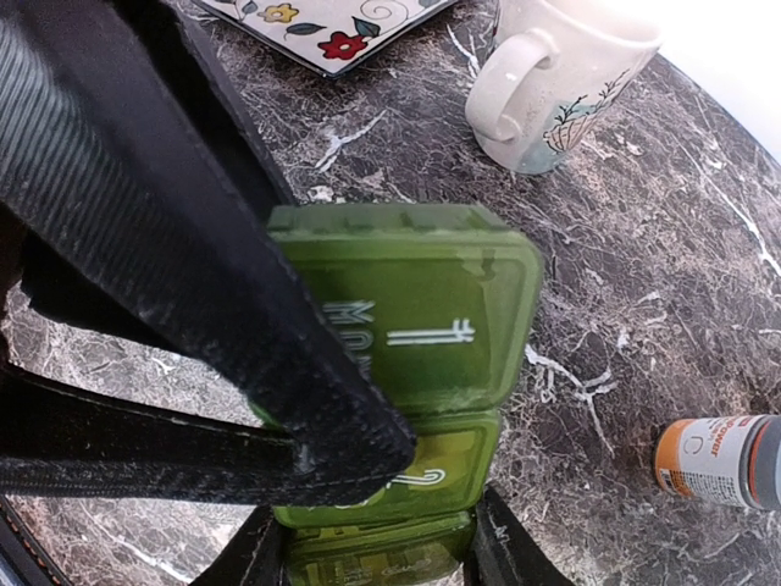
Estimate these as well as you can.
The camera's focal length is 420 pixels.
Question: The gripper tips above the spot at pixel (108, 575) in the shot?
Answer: Yes.

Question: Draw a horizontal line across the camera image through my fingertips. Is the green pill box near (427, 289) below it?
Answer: No.

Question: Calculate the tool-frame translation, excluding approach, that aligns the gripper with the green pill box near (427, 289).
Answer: The move is 6 mm to the right and 65 mm up.

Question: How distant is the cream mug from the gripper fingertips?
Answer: approx 198 mm

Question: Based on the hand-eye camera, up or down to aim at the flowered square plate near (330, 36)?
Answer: That's a move up.

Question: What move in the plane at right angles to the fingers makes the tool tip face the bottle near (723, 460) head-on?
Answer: 186 mm to the right and 64 mm down in the end effector's frame.

